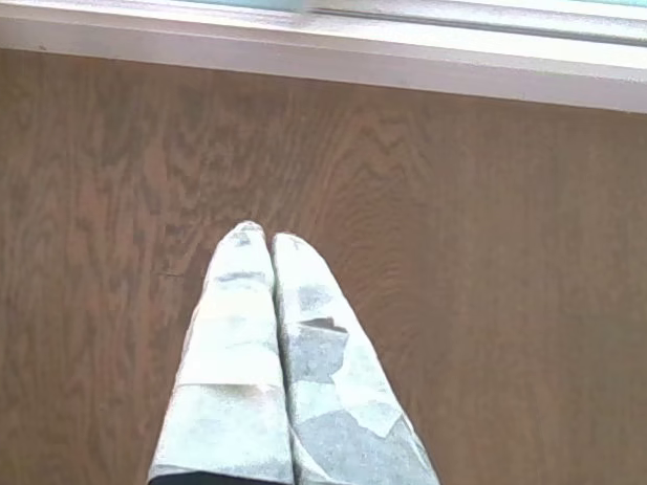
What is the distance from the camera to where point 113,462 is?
1.895ft

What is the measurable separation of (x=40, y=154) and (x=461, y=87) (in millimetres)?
425

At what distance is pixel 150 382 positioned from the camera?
23.70 inches

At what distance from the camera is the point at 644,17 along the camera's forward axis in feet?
2.21

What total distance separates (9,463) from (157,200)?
28.2cm

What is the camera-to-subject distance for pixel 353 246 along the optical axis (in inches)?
26.42

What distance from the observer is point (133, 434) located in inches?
23.16

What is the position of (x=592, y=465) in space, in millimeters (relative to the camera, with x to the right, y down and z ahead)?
(249, 212, 673)

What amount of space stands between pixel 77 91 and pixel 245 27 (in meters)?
0.18

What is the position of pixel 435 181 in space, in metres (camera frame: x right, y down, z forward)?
(0.106, -0.059, 0.702)

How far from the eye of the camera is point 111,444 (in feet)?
1.91

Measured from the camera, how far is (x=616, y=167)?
0.74 m

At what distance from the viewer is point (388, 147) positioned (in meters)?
0.70

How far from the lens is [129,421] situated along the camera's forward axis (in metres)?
0.59

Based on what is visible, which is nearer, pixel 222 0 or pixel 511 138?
pixel 222 0

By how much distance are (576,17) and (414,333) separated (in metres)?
0.32

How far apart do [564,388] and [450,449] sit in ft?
0.42

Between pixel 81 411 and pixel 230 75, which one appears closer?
pixel 81 411

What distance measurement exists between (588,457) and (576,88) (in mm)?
356

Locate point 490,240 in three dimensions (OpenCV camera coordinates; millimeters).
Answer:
(158, -1, 700)
